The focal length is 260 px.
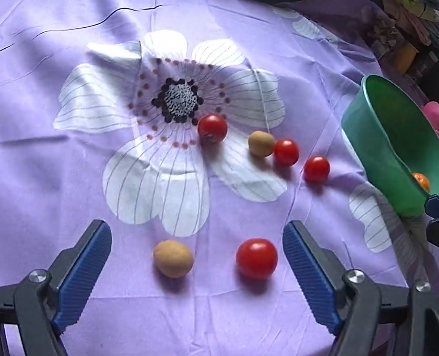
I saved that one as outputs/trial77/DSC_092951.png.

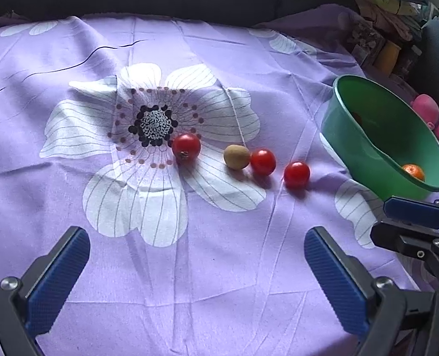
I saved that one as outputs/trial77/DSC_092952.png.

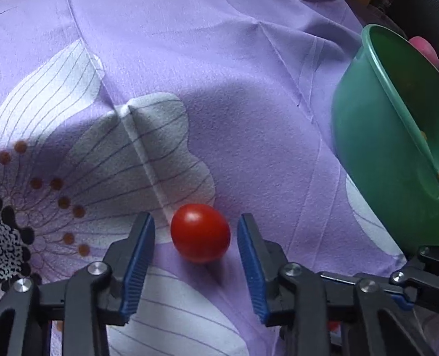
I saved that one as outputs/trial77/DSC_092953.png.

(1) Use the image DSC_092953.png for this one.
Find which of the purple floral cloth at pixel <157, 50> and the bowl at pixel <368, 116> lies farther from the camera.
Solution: the purple floral cloth
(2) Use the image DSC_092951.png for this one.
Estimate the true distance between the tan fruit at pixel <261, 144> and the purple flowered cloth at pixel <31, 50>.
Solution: ~27.8 centimetres
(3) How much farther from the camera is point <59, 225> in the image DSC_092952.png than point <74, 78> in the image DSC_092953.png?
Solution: 4.0 centimetres
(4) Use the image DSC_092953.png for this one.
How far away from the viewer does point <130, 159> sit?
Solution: ~11.1 centimetres
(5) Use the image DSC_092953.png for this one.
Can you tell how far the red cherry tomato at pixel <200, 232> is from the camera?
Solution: ~10.8 centimetres
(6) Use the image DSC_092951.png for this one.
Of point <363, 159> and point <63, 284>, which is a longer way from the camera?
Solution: point <363, 159>
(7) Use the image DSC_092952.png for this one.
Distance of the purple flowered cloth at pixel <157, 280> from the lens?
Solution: ~17.0 centimetres
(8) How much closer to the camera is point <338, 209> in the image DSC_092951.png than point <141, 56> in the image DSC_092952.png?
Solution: 10.6 centimetres
